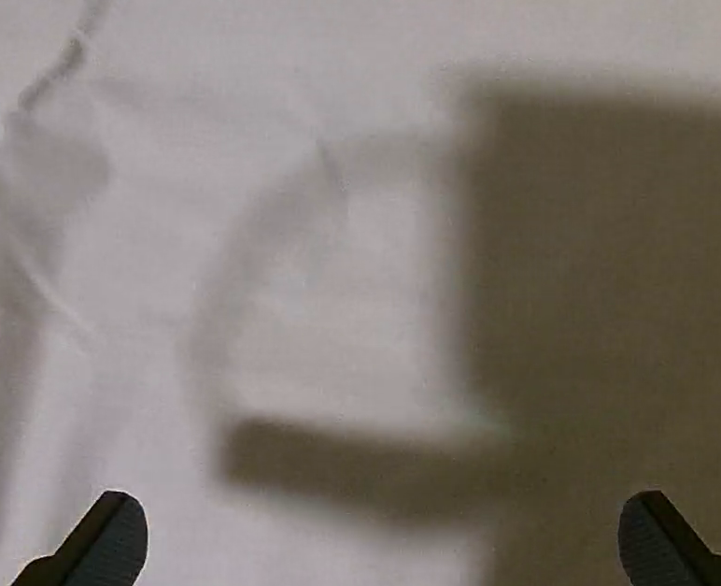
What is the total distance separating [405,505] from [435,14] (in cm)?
10.7

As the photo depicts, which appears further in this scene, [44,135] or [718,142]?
[44,135]

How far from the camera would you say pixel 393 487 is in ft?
0.376

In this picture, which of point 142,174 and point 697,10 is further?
point 142,174

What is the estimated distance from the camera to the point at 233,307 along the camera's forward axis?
0.124 meters

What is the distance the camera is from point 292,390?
12.0cm

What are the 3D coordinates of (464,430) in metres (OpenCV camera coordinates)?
(0.021, 0.028, 0.112)

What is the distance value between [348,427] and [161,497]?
5.1cm

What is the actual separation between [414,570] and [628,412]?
0.184ft

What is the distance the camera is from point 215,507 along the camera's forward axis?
123mm

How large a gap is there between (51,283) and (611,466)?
0.465 ft

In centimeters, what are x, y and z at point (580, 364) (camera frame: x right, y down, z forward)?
(4.4, 1.4, 10.7)

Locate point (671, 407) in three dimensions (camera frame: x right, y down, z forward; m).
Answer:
(0.063, 0.023, 0.102)

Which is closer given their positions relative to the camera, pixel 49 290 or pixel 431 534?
pixel 431 534

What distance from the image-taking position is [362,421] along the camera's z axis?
0.117 meters

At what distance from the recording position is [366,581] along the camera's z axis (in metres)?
0.114

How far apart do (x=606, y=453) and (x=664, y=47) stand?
89mm

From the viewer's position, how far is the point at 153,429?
0.417 ft

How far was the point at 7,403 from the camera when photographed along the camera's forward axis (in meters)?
0.135

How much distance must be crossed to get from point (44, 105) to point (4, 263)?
0.047 m

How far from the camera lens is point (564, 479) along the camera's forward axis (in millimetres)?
107
